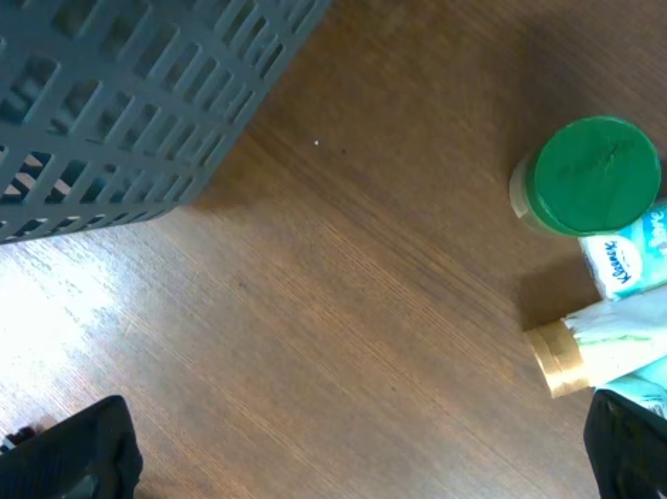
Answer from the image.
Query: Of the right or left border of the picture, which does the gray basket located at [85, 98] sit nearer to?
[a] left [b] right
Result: [a]
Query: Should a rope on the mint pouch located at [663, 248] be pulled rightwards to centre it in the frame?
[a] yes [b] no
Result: [b]
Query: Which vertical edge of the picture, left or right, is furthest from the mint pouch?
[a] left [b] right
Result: [a]
